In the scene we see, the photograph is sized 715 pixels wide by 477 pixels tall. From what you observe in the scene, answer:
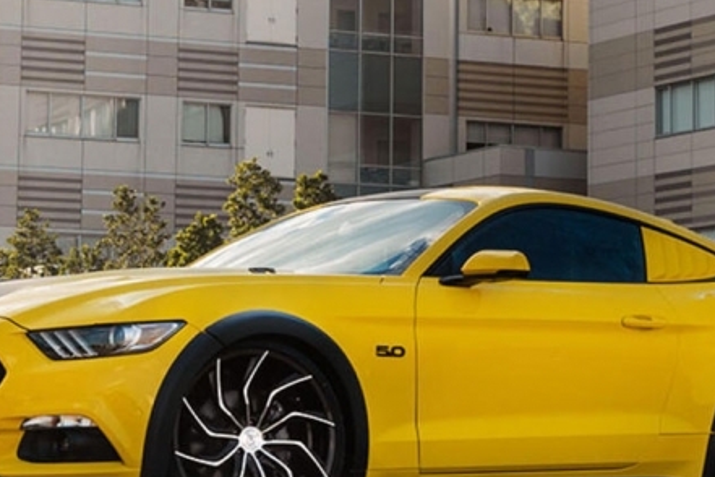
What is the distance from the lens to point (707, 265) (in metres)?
10.7

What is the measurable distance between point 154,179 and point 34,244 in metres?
7.43

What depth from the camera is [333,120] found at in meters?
63.7

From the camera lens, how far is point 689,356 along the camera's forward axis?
1017 cm

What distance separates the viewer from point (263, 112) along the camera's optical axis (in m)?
62.7

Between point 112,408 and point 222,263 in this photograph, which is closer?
point 112,408

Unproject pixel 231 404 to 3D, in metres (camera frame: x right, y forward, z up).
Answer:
(-0.50, 8.83, -0.66)

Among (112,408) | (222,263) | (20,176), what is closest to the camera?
(112,408)

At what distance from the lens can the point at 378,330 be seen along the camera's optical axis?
9.18 metres

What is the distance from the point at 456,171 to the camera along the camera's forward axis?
203 feet

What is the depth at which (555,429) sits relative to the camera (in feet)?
31.6

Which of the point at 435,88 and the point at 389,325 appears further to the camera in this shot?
the point at 435,88

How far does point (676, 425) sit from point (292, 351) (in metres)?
2.08

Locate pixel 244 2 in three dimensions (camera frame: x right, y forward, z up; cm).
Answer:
(-318, 6240, 660)

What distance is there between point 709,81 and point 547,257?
152 ft

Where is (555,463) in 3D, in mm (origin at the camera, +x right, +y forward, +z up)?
(855, 9646, -971)

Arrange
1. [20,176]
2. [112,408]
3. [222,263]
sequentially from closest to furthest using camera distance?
[112,408] < [222,263] < [20,176]

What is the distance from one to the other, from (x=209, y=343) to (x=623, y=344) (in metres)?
2.13

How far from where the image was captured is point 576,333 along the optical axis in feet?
32.0

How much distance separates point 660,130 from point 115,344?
49.5m

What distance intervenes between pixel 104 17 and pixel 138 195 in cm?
496

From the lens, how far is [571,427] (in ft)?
31.8
